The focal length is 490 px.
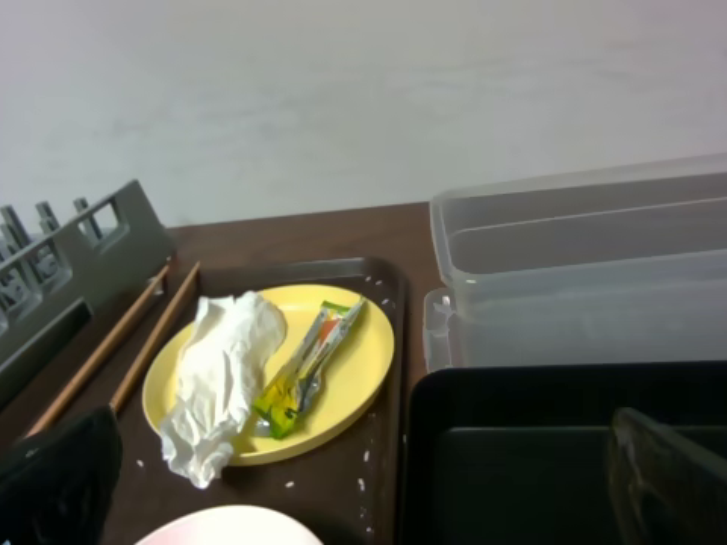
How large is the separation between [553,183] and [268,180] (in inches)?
14.70

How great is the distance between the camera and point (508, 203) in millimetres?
370

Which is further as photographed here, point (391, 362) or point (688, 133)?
point (688, 133)

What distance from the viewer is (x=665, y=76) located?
517 mm

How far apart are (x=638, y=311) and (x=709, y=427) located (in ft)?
0.260

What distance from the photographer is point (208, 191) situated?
0.646 m

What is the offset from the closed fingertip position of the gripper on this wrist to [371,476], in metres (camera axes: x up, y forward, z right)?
(-0.082, 0.187, 0.006)

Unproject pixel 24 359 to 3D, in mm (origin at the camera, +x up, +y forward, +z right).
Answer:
(-72, 401, -281)

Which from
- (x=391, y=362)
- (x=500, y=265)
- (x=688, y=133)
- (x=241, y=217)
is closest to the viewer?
(x=391, y=362)

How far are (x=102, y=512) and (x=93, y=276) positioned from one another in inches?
17.58

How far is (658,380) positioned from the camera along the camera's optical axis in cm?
27.0

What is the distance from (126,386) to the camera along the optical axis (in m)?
0.374

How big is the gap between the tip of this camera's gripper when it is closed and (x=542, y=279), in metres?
0.195

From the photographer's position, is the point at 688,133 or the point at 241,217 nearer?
the point at 688,133

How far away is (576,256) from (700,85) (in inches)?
11.52

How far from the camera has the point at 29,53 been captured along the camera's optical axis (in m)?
0.581

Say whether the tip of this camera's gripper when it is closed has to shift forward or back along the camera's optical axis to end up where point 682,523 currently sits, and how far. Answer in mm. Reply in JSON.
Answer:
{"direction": "back", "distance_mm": 23}

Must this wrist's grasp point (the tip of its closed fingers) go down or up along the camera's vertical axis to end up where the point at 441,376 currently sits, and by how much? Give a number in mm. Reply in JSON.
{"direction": "down", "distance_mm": 26}

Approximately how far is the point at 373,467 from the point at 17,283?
1.116 feet

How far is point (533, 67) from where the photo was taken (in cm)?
52.7

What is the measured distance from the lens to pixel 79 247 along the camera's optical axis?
1.534 feet

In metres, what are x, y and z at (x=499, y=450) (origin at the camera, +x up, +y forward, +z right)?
(-0.103, 0.285, 0.078)

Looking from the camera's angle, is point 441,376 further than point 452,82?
No

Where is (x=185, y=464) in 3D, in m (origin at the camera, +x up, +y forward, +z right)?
(-0.107, 0.272, -0.099)

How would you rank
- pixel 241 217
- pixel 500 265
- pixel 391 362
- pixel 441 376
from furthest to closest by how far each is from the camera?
pixel 241 217 > pixel 500 265 > pixel 391 362 > pixel 441 376

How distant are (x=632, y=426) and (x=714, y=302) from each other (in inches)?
8.95

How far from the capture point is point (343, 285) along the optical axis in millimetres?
464
